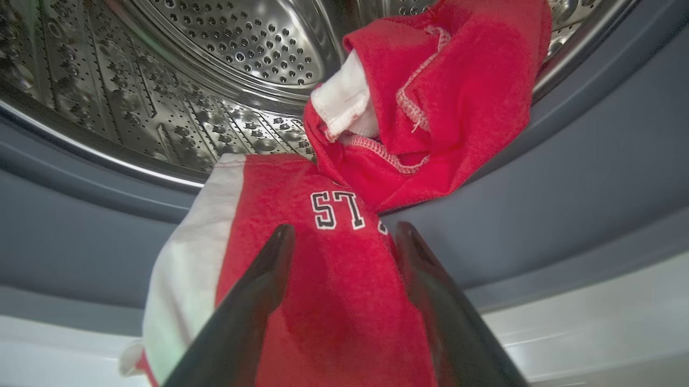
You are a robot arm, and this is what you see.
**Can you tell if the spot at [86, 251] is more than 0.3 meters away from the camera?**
nope

